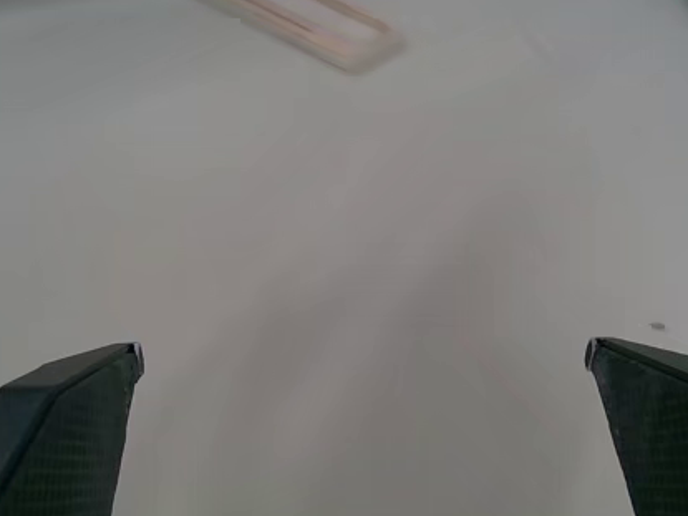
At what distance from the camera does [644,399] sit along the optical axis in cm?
8.7

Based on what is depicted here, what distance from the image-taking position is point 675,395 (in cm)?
7.8

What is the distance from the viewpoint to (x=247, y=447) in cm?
18.9

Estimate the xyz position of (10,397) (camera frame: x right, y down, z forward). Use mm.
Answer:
(-38, 16, 72)

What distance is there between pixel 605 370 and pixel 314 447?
0.372 ft

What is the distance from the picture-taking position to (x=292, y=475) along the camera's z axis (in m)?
0.185

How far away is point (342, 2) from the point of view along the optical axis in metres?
0.394

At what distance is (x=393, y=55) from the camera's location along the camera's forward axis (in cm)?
39.0

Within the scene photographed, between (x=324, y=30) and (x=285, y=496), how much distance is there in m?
0.281

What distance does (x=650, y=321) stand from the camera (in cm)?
25.1

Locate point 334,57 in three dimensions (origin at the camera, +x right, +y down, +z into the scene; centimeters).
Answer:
(-0.6, -10.9, 36.6)

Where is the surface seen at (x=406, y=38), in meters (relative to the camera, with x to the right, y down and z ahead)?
(0.038, -0.131, 0.404)

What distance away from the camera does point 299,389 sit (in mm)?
211

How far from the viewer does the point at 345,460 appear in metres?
0.191

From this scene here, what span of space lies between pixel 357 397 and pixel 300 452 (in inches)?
1.12
